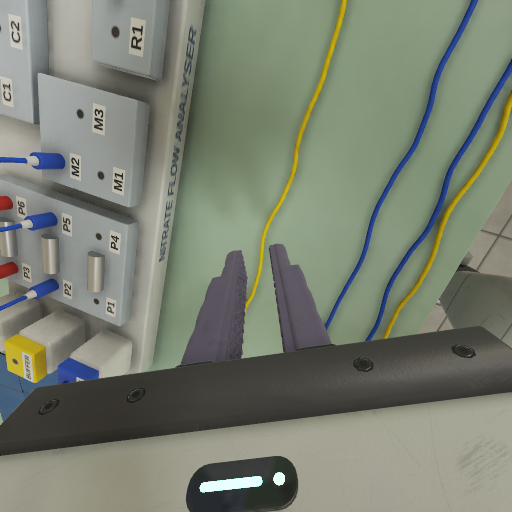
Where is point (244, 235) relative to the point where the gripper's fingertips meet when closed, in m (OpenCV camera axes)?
(-0.013, -0.025, 0.070)

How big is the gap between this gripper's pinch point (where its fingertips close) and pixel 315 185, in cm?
9.3

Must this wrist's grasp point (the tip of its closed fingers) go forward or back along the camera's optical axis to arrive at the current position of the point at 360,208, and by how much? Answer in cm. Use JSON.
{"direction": "forward", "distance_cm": 3.4}

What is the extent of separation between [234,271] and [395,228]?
15.8 cm

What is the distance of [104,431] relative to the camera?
0.205 feet

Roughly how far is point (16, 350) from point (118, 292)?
0.390ft

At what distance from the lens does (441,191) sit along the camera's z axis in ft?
0.724

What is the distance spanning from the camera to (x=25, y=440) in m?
0.064

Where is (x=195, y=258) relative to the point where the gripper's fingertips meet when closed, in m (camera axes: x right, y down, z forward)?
(-0.068, -0.002, 0.094)

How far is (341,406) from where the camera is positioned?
0.192 ft

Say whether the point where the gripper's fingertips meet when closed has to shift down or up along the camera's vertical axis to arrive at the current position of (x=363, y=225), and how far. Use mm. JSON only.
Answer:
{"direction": "up", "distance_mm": 32}

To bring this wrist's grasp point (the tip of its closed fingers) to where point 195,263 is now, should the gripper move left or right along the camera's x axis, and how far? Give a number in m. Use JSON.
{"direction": "left", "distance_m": 0.069}

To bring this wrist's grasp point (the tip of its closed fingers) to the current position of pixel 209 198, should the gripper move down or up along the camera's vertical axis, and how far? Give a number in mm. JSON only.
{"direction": "up", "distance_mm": 62}

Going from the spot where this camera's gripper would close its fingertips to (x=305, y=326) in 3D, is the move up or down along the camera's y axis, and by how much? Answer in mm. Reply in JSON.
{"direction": "down", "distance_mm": 22}

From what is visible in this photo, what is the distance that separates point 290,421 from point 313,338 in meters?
0.041

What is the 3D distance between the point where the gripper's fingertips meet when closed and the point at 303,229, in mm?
75

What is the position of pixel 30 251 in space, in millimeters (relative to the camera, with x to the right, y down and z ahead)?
(-243, -5, 295)

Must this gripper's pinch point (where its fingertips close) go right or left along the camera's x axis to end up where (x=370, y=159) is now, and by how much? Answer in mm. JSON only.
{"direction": "right", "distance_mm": 94}

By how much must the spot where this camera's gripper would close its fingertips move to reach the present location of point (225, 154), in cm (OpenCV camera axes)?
(-3.0, -10.0, 4.9)

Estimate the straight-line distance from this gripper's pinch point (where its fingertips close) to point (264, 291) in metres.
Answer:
0.092
